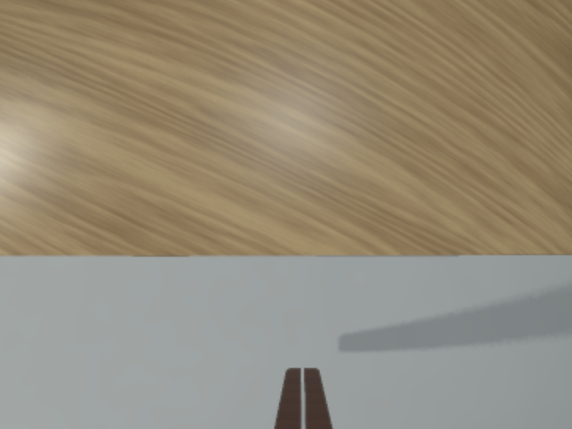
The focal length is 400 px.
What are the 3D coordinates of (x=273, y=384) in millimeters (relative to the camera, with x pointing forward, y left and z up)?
(113, 4, -52)

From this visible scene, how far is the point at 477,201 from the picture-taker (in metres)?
0.087

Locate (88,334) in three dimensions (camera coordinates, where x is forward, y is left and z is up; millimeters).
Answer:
(109, 62, -36)

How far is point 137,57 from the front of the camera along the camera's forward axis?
77 mm

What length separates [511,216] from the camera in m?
0.088

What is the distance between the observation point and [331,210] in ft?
0.295

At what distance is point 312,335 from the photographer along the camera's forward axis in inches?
4.11

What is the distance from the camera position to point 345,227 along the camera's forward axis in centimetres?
9.1

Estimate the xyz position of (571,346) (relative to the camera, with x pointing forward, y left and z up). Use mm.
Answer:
(105, -97, -43)

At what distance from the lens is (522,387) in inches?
4.43

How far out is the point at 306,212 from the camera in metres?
0.090

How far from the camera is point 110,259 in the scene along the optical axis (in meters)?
0.097
